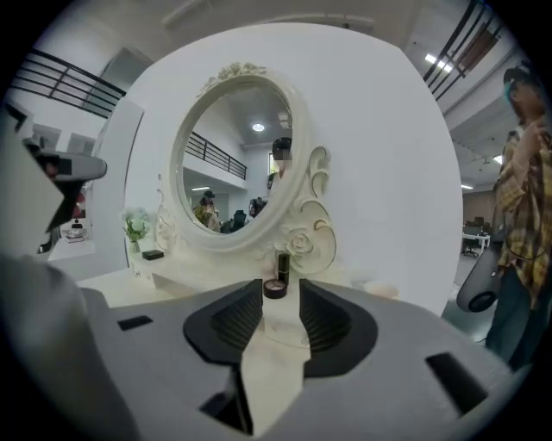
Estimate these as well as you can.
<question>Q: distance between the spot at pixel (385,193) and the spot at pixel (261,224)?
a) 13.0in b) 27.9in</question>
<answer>a) 13.0in</answer>
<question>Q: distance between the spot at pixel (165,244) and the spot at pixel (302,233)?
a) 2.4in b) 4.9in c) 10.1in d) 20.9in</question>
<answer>d) 20.9in</answer>
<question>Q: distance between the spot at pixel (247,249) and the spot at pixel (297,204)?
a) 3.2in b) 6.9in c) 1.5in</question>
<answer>b) 6.9in</answer>
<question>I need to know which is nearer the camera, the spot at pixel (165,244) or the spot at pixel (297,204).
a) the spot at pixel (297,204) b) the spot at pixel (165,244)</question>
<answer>a) the spot at pixel (297,204)</answer>
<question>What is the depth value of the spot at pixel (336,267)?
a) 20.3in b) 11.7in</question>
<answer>b) 11.7in</answer>
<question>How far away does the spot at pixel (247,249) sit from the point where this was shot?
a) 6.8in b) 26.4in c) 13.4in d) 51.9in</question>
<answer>c) 13.4in</answer>
